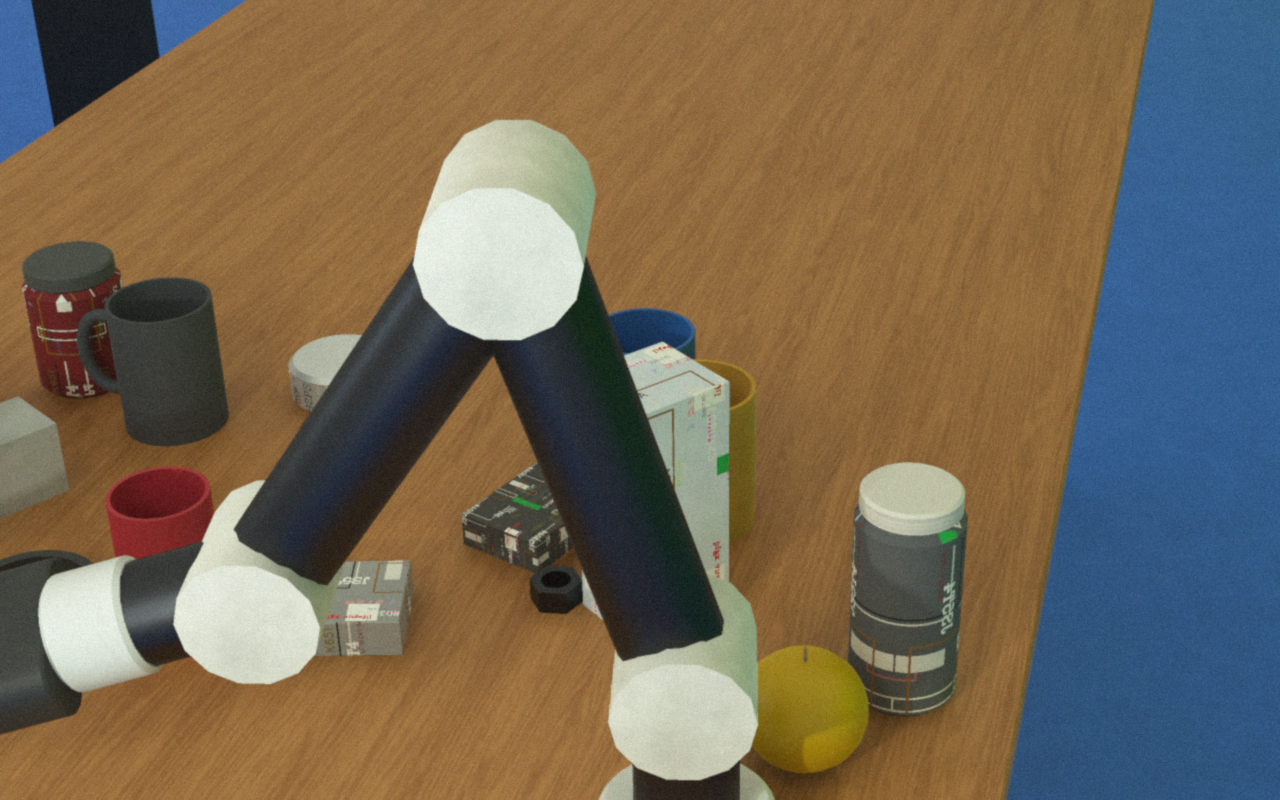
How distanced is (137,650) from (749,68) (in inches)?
54.29

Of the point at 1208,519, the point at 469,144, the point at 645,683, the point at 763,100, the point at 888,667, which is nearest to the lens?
the point at 469,144

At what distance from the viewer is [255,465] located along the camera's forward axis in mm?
1472

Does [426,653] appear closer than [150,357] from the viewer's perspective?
Yes

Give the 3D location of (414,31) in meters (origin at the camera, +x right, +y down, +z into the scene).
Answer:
(-0.282, -0.460, 2.378)

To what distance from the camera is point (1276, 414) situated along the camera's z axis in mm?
3180

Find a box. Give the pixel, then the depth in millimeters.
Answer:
[518, 523], 1343 millimeters

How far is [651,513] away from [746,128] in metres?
1.18

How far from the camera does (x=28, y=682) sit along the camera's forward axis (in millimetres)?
1012

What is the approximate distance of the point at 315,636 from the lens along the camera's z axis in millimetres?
1003

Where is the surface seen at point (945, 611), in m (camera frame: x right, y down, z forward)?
(0.185, 0.128, 1.152)

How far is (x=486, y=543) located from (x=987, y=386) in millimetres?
457

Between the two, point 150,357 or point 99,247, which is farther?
point 99,247

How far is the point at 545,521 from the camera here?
1.34 meters

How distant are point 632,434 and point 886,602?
0.28 metres

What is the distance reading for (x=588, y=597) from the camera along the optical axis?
4.237 ft

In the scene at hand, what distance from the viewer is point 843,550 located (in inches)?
53.27

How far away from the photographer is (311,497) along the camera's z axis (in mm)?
968

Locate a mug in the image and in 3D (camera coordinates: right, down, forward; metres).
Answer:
(162, 360), at (-0.367, -0.030, 1.463)
